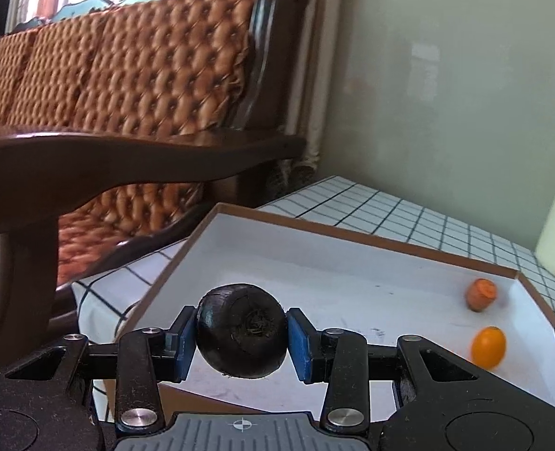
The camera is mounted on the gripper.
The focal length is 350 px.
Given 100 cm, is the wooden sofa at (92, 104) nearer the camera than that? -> Yes.
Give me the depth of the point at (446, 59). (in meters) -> 0.565 m.
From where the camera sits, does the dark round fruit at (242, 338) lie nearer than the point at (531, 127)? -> Yes.
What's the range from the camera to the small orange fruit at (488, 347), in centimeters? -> 22.5 cm.
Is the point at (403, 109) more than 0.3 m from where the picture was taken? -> Yes.
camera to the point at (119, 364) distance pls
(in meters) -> 0.076 m.
